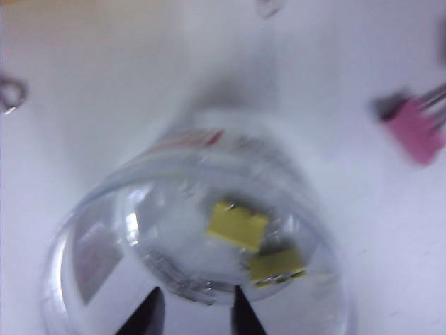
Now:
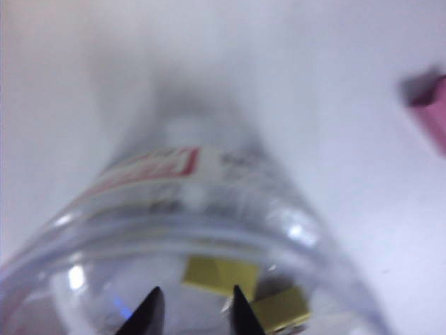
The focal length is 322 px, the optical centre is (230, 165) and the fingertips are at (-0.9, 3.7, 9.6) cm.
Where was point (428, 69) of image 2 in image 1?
[394, 94]
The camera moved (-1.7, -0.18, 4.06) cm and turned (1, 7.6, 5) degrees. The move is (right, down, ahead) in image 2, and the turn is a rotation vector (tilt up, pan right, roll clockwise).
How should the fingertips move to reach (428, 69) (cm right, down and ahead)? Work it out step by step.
In image 1: (394, 94)
Lens distortion: small
Without the rotation = (394, 94) rotated by (-1, -7.6, -5) degrees = (337, 92)
Parallax in x = 337 - 428 = -91 px
Pixels from centre = 337 - 230 = 107 px
Depth = (focal length × move right - pixels from centre × move ahead) / parallax = (322 × (-1.7) - 107 × 4.06) / (-91) = (-547.4 - 434.42) / (-91) = -981.82 / (-91) = 10.8 cm
Right of the camera = (x - centre x) × depth / focal length = (428 - 230) × 10.8 / 322 = 6.6 cm
Down from the camera = (y - centre y) × depth / focal length = (69 - 165) × 10.8 / 322 = -3.2 cm
From the fingertips = (right, down, depth) - fingertips = (6.6, -3.2, 10.8) - (-0.9, 3.7, 9.6) = (7.5, -6.9, 1.2) cm
Would the fingertips close on that exact spot? no
